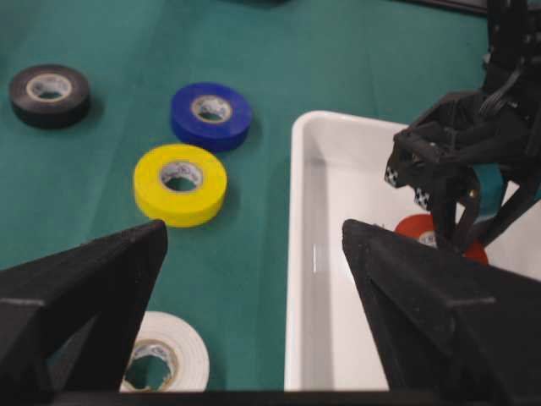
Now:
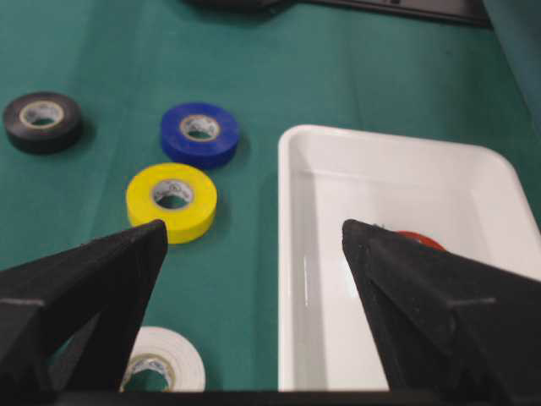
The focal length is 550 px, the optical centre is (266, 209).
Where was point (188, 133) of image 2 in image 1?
[199, 114]
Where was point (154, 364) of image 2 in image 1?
[156, 350]
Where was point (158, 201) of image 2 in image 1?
[166, 183]
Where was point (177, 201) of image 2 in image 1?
[185, 184]
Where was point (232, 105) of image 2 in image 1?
[245, 87]
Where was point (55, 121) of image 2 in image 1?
[62, 95]
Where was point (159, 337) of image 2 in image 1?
[163, 322]
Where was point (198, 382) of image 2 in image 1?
[201, 372]
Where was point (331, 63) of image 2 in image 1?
[348, 48]
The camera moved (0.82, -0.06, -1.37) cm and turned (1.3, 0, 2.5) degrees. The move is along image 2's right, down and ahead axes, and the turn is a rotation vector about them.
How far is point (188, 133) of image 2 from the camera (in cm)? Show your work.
Same point in image 1: (199, 114)
Lens distortion: small
With the camera's turn undone = (199, 114) rotated by (-1.3, 0, -2.5) degrees = (195, 130)
Disparity in x = 195 - 188 = 7 px, too small to triangulate
Estimated depth ~ 51.9 cm
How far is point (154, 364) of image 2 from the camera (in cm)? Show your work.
Same point in image 1: (156, 350)
Lens distortion: small
With the camera's turn undone = (156, 350) rotated by (-1.3, 0, -2.5) degrees = (162, 368)
Disparity in x = 162 - 154 = 8 px, too small to triangulate
Estimated depth ~ 36.1 cm
